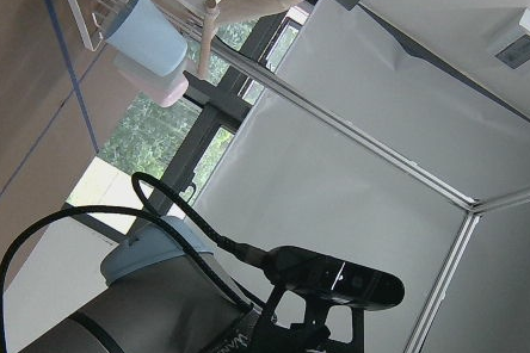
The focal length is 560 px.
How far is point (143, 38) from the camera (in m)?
0.670
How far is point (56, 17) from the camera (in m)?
0.705
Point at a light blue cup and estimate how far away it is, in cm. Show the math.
Pixel: (142, 32)
Opposite edges: (130, 58), (167, 20)
Size in the image = sqrt((167 - 130)^2 + (58 - 20)^2) = 53 px
Physical size ≈ 6.5 cm
Distance = focal length * physical size / size in the image = 560 * 6.5 / 53 = 68.7 cm
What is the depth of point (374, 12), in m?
2.946
